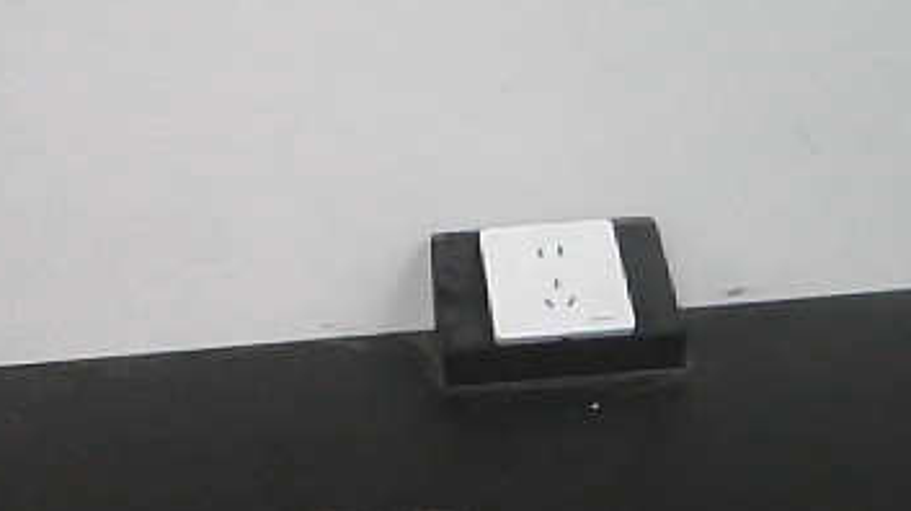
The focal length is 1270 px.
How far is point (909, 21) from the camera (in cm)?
78.7
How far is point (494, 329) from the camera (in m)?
0.766
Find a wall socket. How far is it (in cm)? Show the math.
Position in the image: (558, 287)
Opposite edges: (489, 287), (625, 275)
Apparent span = √((625 - 489)² + (287 - 275)²) = 137 px
Physical span ≈ 8.5 cm
Distance from the camera = focal length · physical span / apparent span = 1270 · 8.5 / 137 = 78.8 cm
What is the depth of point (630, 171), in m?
0.817
